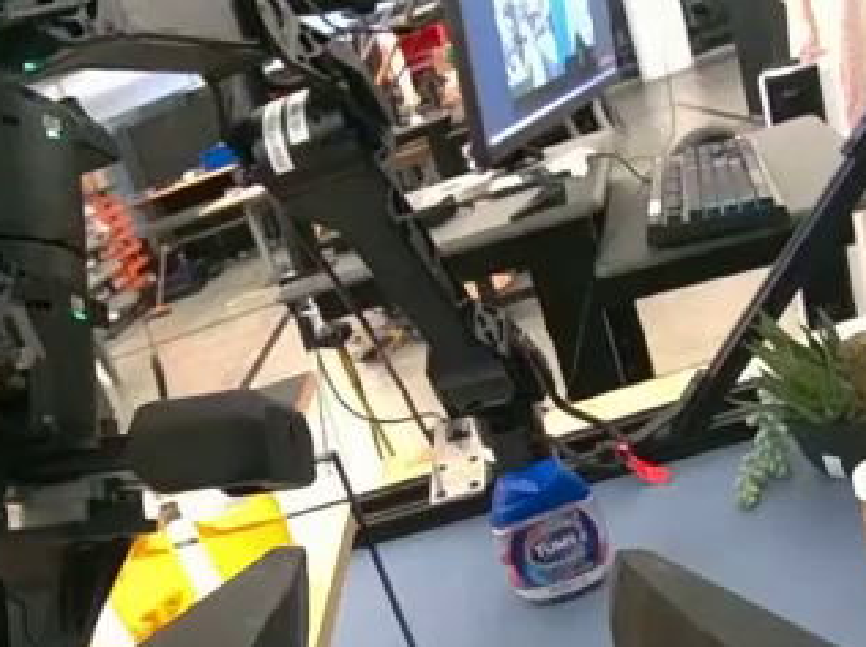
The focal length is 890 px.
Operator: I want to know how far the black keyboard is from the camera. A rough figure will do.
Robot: The camera sees the black keyboard at a depth of 112 cm.
